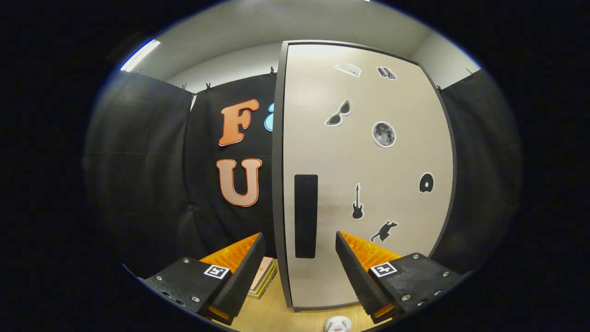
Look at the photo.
Estimate the distance from the camera to the point at x=223, y=138. Measure in m. -> Somewhere near 0.868 m.
Give me the range from the camera to the point at x=206, y=142. Measure in m. -> 0.874 m or so.
Compute the norm of the vector from the point at x=256, y=192 to the point at x=297, y=262. Measure in m. -> Best guess: 0.655 m.
